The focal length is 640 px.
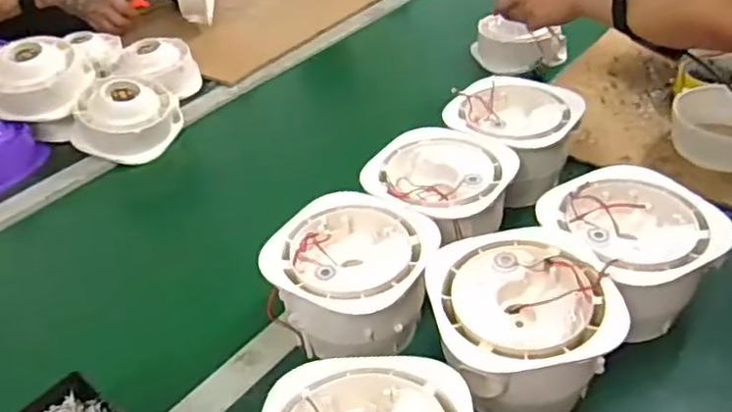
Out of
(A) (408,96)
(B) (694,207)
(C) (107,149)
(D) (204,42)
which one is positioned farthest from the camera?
(A) (408,96)

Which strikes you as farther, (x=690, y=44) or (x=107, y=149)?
(x=107, y=149)

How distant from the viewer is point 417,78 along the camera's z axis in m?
1.999

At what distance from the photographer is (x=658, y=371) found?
0.542 meters

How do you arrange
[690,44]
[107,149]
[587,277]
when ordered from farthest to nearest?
[107,149], [690,44], [587,277]

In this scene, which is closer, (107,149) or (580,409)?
(580,409)

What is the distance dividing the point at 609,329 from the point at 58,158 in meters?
0.762

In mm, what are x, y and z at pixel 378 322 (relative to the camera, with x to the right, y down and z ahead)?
(11, 97, 536)

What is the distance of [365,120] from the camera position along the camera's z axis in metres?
2.144

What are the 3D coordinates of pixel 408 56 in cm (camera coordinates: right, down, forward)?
(12.9, -46.0, 196.4)

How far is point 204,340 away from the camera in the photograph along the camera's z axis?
1.081 metres

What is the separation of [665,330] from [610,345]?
12.3cm

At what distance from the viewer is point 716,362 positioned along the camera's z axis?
545 millimetres

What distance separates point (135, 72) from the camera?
100.8 centimetres

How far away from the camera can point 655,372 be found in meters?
0.540

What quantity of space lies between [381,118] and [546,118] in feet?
4.643

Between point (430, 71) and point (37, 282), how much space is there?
1.342 m

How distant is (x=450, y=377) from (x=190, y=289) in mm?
723

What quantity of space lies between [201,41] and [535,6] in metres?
0.628

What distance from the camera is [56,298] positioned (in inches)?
37.54

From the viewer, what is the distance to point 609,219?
22.60 inches

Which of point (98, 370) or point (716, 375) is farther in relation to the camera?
point (98, 370)

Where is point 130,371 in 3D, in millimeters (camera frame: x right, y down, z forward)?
(-377, 264, 1022)
